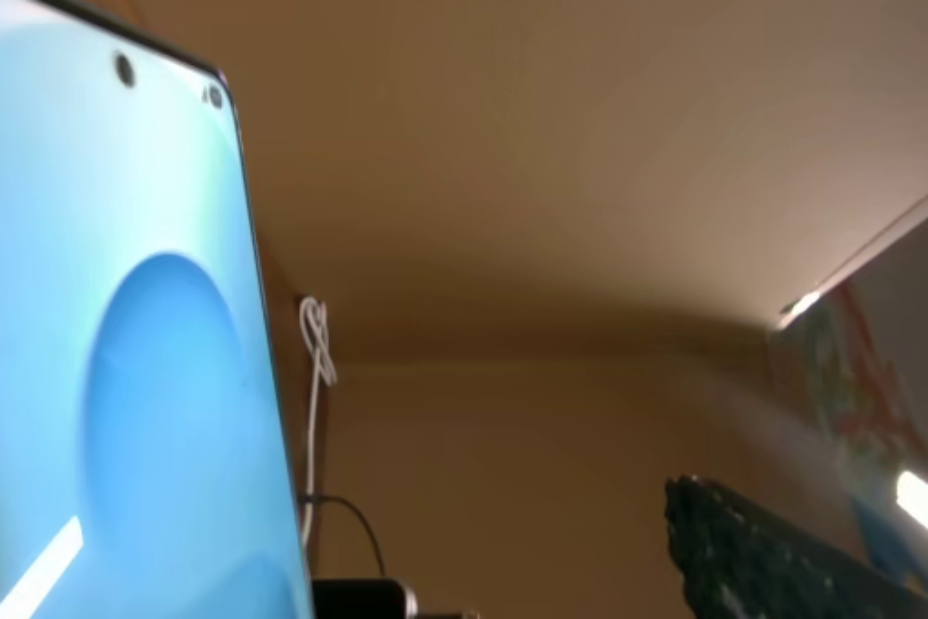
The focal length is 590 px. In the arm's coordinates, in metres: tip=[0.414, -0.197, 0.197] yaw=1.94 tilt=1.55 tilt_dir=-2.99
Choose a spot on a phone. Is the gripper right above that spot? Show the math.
Phone: pixel (42, 204)
Going straight down, the gripper lands at: (277, 507)
Gap right in the image ~ -0.064 m
Gap up in the image ~ -0.012 m, after correcting for the viewing angle (in raw pixels, the point is above the landing spot)
Image right, in the arm's axes = (cos(yaw), sin(yaw)) = (cos(1.94), sin(1.94)) = (-0.361, 0.933)
Image up, in the arm's axes = (-sin(yaw), cos(yaw)) = (-0.933, -0.361)
Move = gap right * image right + gap up * image up = -0.064 * (-0.361, 0.933) + (-0.012) * (-0.933, -0.361) = (0.034, -0.055) m
New position = tip + move = (0.414, -0.197) + (0.034, -0.055) = (0.448, -0.252) m
Distance to move = sqrt(0.034**2 + (-0.055)**2) = 0.065 m
Lined up (within 0.02 m)? 0.065 >= 0.02, so no
